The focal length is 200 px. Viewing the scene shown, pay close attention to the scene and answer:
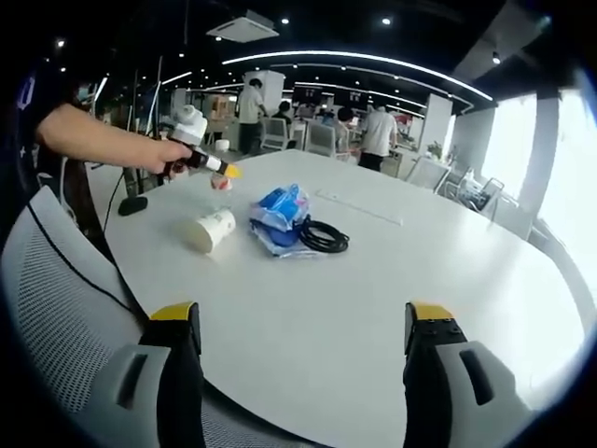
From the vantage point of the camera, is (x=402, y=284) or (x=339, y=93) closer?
(x=402, y=284)

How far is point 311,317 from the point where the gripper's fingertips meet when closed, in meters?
0.15

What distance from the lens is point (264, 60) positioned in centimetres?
395.2

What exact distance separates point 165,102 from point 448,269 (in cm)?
638.3

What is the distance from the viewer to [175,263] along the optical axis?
0.30 m

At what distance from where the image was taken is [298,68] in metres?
4.49

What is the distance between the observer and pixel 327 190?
68.3 cm

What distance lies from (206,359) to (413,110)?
607.7 centimetres

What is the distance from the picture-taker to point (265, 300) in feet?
0.90

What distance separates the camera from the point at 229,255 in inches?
13.56

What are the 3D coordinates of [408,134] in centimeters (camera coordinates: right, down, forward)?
(292.7, -235.5, 448.8)

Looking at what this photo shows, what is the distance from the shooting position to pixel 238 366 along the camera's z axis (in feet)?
0.58

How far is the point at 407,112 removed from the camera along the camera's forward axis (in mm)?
4258

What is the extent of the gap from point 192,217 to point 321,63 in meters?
5.54

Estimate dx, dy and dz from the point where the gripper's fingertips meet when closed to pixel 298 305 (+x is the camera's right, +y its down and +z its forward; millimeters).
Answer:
(-16, 70, 145)

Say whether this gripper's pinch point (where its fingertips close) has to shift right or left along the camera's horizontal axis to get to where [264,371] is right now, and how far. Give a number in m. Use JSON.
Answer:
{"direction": "left", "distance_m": 0.054}

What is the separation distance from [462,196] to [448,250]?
2.38m

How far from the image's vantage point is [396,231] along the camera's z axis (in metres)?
0.51

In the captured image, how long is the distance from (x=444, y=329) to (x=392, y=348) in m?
0.21

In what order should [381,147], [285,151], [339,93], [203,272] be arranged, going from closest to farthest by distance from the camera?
[203,272]
[285,151]
[381,147]
[339,93]

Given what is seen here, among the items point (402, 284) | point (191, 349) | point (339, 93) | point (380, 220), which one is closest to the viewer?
point (191, 349)

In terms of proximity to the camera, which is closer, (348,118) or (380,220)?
(380,220)

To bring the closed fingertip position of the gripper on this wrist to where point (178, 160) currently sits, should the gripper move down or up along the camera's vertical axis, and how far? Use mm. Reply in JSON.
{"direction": "up", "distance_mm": 171}

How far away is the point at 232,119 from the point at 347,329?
4.66m

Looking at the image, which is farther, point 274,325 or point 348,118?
point 348,118

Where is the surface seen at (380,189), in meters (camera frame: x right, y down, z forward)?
(0.335, -0.131, 0.789)

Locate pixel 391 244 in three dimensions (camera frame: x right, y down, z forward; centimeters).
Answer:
(22.1, 5.8, 44.8)
